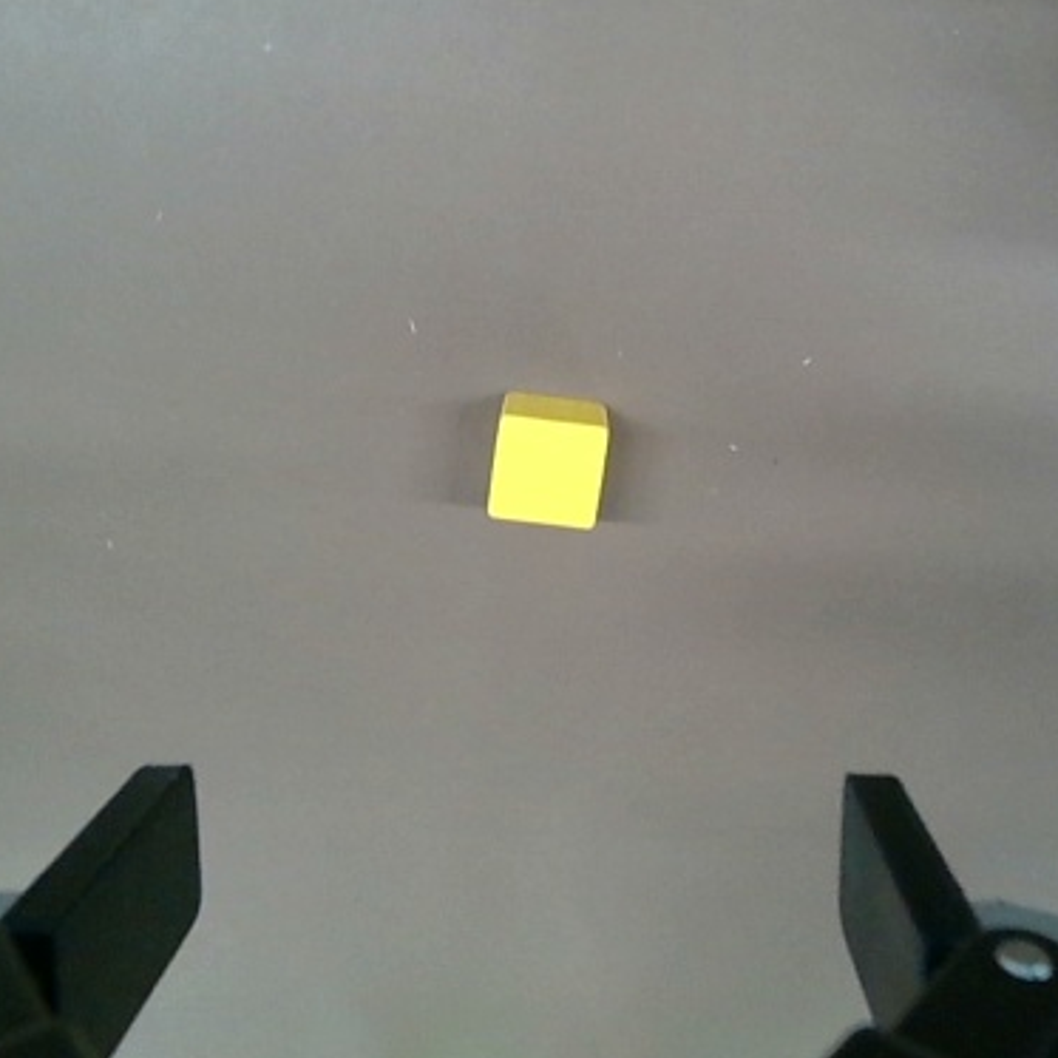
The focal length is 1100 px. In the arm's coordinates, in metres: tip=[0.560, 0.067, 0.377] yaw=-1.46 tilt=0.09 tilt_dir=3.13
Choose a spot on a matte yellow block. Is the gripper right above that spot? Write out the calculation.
Matte yellow block: pixel (554, 438)
Going straight down, the gripper lands at: (581, 365)
Error right in the picture ≈ -0.011 m
Error up in the picture ≈ -0.025 m
Picture right, in the arm's axes = (cos(yaw), sin(yaw)) = (cos(-1.46), sin(-1.46)) = (0.111, -0.994)
Picture up, in the arm's axes = (-sin(yaw), cos(yaw)) = (0.994, 0.111)
Move = error right × picture right + error up × picture up = -0.011 × (0.111, -0.994) + (-0.025) × (0.994, 0.111) = (-0.026, 0.008) m
Goal = tip + move = (0.560, 0.067) + (-0.026, 0.008) = (0.534, 0.075) m
Length of the move = √((-0.026)² + 0.008²) = 0.027 m
Lined up (within 0.02 m)? 0.027 ≥ 0.02, so no
